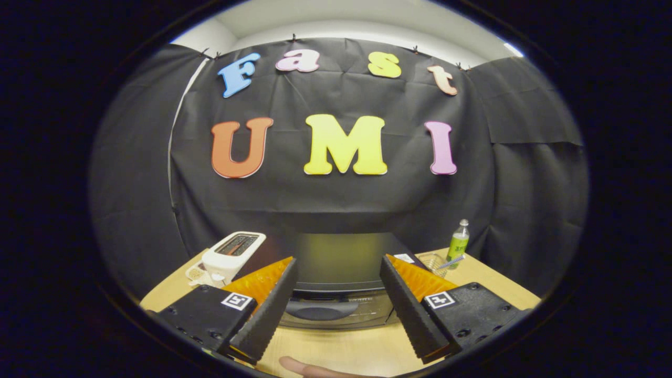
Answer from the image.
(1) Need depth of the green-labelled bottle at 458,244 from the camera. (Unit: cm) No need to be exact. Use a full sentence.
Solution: Measured from the camera, the green-labelled bottle at 458,244 is 43 centimeters away.
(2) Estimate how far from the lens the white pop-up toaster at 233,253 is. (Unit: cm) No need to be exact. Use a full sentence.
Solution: Looking through the camera, the white pop-up toaster at 233,253 is about 33 centimeters away.
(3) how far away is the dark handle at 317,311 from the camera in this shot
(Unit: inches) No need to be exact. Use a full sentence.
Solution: The camera sees the dark handle at 317,311 at a depth of 6 inches.
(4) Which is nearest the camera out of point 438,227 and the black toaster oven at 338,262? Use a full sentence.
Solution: Checking point 438,227 against the black toaster oven at 338,262, the one with less depth is the black toaster oven at 338,262.
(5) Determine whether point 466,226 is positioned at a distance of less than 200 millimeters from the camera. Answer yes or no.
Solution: no
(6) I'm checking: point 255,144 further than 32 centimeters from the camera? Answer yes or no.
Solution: yes
